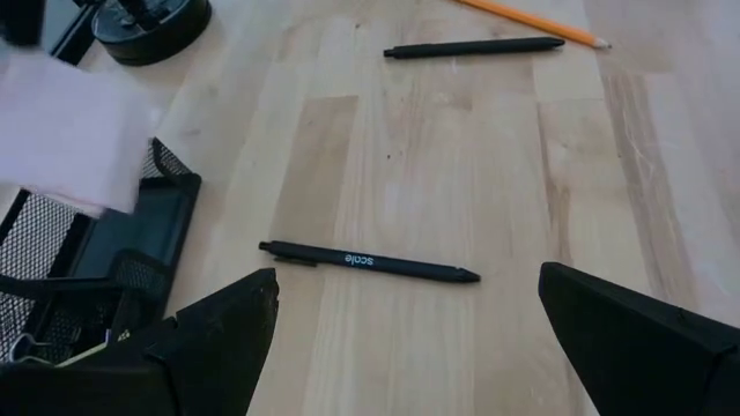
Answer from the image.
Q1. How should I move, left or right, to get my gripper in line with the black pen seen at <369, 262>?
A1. Left.

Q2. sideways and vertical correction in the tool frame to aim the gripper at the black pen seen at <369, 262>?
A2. Left 1 centimetre; down 6 centimetres.

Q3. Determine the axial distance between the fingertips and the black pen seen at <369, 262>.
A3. 11 centimetres.

